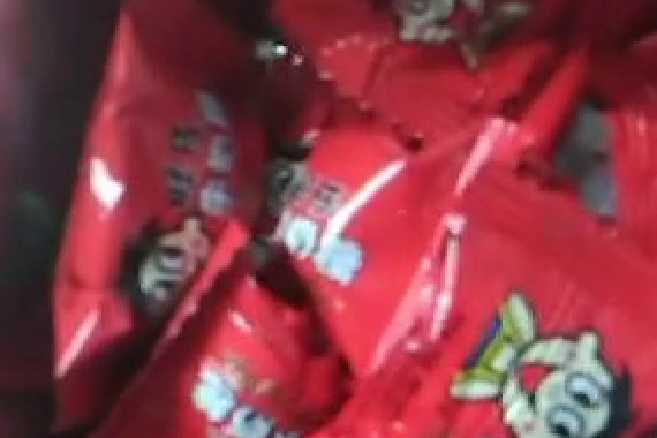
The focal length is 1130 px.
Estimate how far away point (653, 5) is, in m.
0.117
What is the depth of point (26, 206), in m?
0.118
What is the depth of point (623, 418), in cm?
10.6
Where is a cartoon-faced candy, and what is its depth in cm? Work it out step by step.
Location: (565, 399)
Edge pixels: (481, 347), (615, 432)
Apparent size = √((615 − 481)² + (432 − 347)²) = 159 px
True size ≈ 1.5 cm
Depth = focal length × true size / apparent size = 1130 × 1.5 / 159 = 10.7 cm
